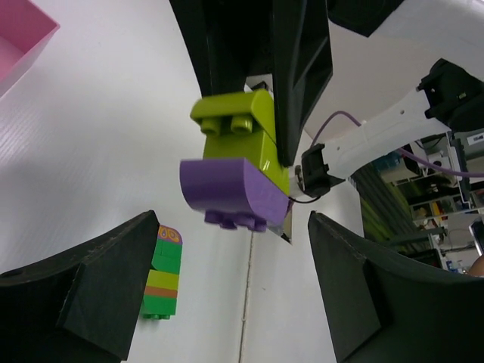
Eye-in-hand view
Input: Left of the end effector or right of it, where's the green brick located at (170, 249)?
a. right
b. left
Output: b
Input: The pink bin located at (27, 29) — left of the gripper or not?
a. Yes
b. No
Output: a
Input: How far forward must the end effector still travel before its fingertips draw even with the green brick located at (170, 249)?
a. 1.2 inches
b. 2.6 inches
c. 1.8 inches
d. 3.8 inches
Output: d
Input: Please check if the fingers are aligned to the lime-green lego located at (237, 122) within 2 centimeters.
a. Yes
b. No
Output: b
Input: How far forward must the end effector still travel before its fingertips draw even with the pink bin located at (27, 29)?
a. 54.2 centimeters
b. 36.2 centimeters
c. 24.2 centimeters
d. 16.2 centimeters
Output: c
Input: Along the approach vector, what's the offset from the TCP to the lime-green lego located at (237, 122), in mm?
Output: 20 millimeters
